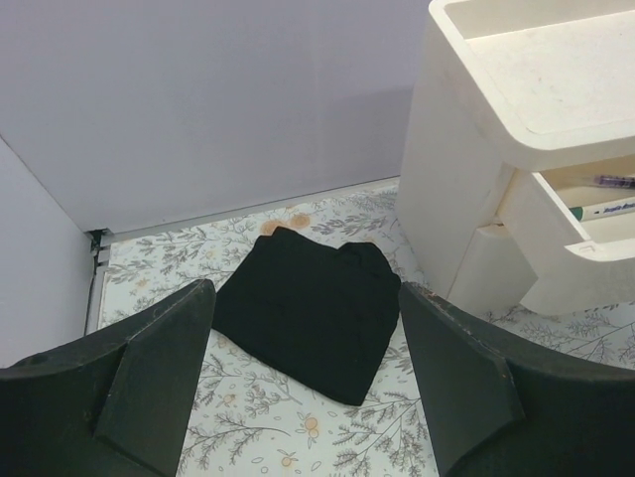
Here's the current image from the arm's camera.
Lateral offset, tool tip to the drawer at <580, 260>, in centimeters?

17.1 cm right

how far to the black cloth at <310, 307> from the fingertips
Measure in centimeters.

31.9 cm

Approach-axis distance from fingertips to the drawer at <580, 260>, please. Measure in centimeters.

6.5 cm

